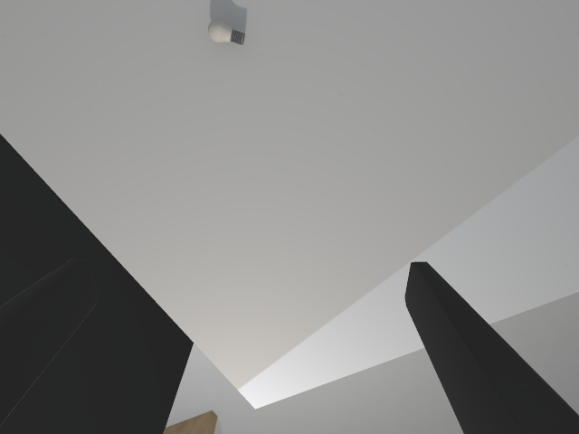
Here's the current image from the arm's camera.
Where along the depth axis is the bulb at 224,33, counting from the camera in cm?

Roughly 32.2 cm.

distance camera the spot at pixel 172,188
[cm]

Approximately 41.2 cm.

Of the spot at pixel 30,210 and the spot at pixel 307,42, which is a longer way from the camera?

The spot at pixel 30,210 is further away.

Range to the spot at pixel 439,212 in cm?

42.4 cm, roughly.

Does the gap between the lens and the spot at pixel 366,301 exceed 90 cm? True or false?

False

